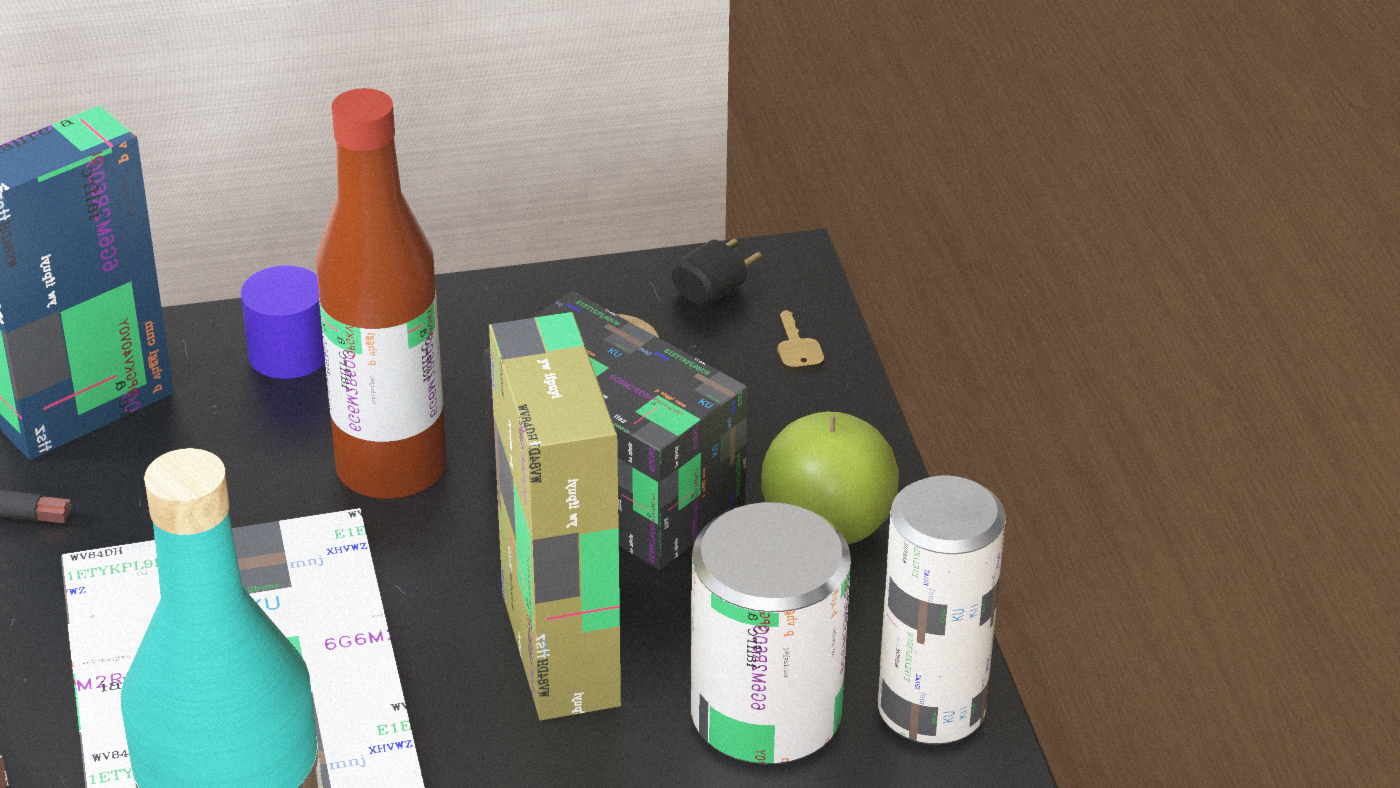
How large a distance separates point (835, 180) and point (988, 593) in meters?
1.888

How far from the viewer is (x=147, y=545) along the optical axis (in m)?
1.451

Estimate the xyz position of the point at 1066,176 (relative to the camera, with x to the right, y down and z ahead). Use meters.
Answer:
(0.413, -0.245, 3.185)

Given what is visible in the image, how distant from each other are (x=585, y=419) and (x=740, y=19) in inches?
86.66

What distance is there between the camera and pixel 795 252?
1682 mm

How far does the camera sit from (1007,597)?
265.4 centimetres

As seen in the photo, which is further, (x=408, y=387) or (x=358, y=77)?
(x=358, y=77)

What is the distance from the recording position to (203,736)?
1.107m

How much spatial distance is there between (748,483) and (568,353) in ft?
0.743

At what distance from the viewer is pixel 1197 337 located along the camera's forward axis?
296.1cm

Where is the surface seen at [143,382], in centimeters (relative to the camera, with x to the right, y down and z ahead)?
(-30.6, -0.6, 155.5)

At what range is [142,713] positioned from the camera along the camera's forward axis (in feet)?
3.659

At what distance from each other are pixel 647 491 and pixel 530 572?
12.5cm

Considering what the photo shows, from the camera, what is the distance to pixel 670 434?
1.424 meters

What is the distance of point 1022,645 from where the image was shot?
2.605 m

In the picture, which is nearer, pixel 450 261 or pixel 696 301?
pixel 696 301

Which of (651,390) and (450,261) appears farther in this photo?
(450,261)
